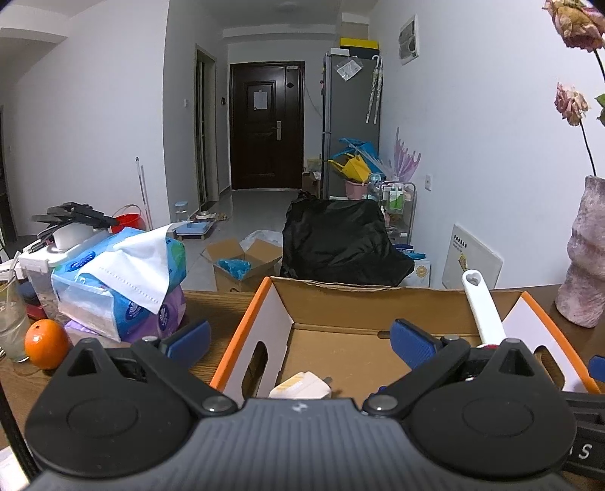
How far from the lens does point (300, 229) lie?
131.0cm

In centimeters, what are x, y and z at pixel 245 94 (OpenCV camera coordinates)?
(-87.4, -245.1, 386.2)

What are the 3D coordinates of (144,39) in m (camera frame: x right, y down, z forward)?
(-1.407, -1.917, 1.694)

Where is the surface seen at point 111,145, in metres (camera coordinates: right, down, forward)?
(-1.770, -0.996, 2.065)

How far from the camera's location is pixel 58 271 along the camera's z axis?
20.5 cm

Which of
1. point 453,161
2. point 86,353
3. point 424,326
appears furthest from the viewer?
point 453,161

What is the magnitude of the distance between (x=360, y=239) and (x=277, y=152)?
336.8cm

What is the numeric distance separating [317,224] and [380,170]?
3.355ft

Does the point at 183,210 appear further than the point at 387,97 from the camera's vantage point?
Yes

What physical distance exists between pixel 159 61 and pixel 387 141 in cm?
218.1

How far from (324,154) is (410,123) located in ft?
3.495

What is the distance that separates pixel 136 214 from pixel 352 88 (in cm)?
240.3

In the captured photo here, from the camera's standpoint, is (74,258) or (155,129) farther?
(155,129)

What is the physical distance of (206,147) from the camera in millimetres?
3430

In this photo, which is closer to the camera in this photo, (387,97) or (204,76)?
(387,97)

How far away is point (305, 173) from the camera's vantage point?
4243mm

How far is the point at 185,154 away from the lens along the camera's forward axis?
8.874 ft

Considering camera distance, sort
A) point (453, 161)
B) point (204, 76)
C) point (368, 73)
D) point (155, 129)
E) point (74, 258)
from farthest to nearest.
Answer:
point (204, 76) > point (368, 73) > point (155, 129) > point (453, 161) > point (74, 258)

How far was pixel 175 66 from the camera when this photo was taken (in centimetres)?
207.3

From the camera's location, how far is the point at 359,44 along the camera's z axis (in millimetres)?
2288

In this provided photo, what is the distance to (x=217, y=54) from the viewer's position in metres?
3.183

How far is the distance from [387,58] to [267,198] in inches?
97.84

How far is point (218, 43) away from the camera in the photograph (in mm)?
3149
